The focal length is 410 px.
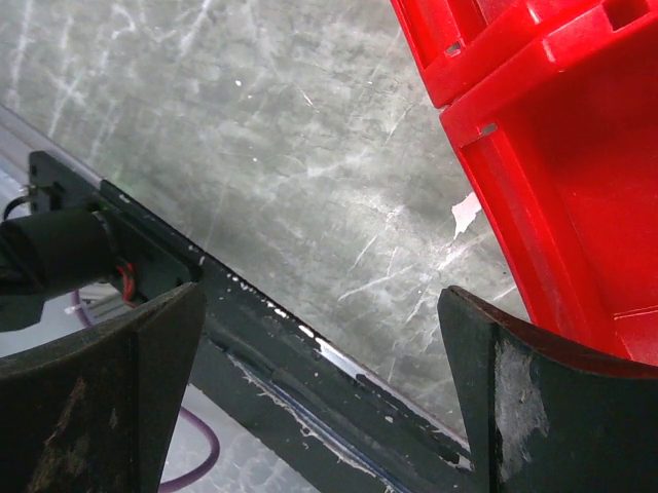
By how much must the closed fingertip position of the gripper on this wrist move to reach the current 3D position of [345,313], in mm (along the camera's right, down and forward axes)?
(9, 25, 94)

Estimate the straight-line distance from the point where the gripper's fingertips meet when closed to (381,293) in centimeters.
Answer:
8.4

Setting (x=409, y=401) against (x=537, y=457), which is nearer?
(x=537, y=457)

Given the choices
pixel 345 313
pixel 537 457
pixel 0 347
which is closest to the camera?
pixel 537 457

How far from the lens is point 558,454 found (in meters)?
0.072

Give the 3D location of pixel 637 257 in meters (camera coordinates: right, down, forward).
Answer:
(0.123, 0.006, 0.163)

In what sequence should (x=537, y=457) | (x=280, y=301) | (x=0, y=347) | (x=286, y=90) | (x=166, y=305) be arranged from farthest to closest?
(x=0, y=347), (x=280, y=301), (x=286, y=90), (x=166, y=305), (x=537, y=457)

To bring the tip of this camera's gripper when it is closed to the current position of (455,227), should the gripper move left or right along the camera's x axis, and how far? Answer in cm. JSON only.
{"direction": "right", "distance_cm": 6.1}

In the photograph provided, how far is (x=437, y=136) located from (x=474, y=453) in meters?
0.134

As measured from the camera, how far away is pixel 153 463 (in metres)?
0.109

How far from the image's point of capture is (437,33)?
13.9 cm

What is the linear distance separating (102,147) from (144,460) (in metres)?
0.278

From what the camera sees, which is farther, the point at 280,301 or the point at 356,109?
the point at 280,301

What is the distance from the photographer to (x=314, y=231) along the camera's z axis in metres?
0.238

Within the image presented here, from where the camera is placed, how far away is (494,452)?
0.099 metres

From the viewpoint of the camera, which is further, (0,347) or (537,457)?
(0,347)

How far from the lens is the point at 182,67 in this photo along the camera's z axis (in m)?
0.250

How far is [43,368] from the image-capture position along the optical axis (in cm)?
7.6

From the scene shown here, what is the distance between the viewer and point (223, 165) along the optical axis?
257 mm

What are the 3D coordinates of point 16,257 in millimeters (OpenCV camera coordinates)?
(-204, 9, 255)

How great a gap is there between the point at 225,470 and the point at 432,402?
218 mm

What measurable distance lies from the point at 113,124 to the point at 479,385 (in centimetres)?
30.5

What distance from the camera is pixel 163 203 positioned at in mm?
294

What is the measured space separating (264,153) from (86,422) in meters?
0.182

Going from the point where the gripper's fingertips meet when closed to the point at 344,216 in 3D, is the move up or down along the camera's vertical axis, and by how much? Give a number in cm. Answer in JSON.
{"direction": "up", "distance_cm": 3.2}

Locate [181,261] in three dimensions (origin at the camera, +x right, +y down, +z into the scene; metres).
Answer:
(-0.111, 0.013, 0.289)

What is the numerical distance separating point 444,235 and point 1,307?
257 millimetres
